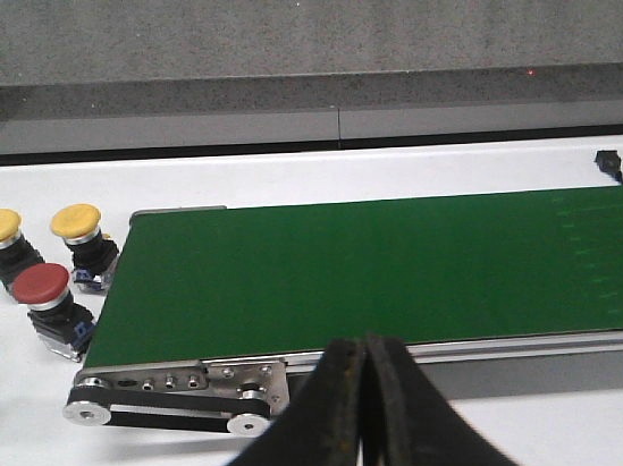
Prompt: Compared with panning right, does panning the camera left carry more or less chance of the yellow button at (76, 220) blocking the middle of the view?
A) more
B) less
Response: A) more

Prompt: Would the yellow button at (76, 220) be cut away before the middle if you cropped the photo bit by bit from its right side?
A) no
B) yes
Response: A) no

